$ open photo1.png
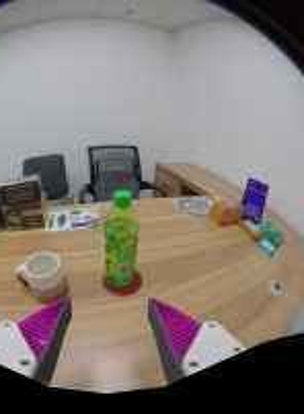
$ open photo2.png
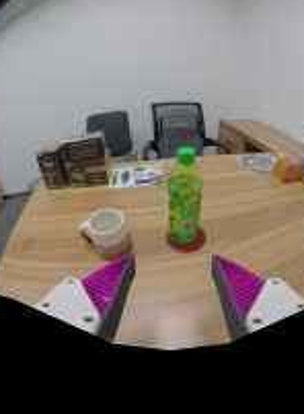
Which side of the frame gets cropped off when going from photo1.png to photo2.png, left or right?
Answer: right
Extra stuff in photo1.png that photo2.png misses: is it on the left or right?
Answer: right
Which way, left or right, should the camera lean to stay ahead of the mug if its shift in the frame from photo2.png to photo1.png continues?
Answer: left
